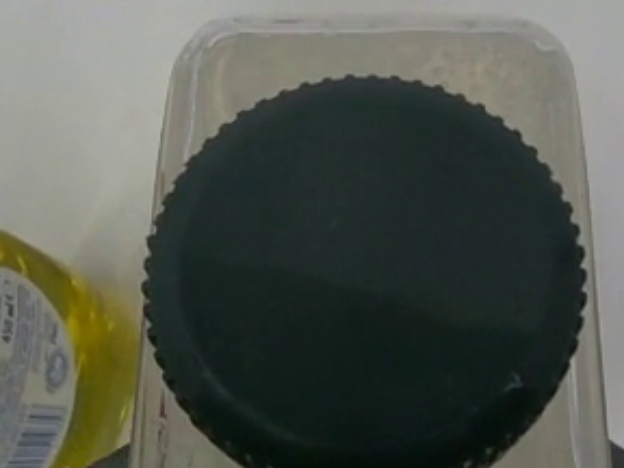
**Question:** Range to point <222, 165>? [m]
**Answer:** Roughly 0.070 meters.

**Question:** Of the two, point <423, 9> and point <74, 313>, which one is farther back?
**Answer:** Point <423, 9>.

**Question:** Can you tell if point <40, 382> is more than 0.1 meters away from the camera?
**Answer:** Yes.

